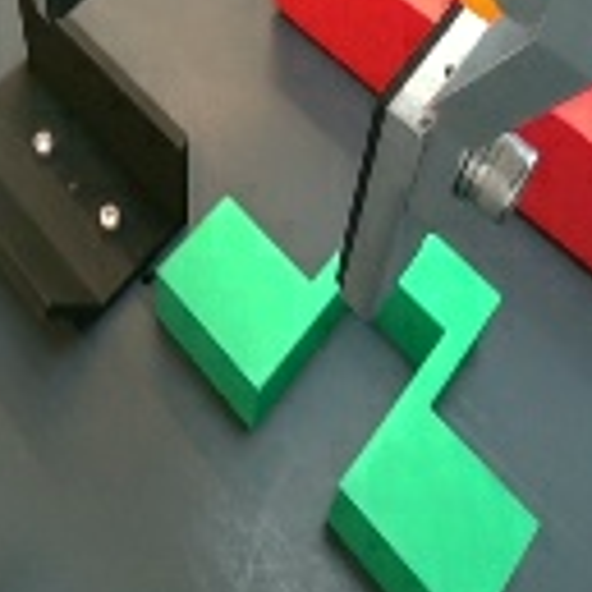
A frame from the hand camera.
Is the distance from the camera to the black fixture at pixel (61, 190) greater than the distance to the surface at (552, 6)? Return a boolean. true
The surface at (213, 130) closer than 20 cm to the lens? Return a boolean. false
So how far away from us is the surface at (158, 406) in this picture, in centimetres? 31 cm
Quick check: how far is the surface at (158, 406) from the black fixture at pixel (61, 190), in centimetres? 10 cm
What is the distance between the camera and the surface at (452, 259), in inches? 13 in
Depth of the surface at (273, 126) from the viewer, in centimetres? 39 cm
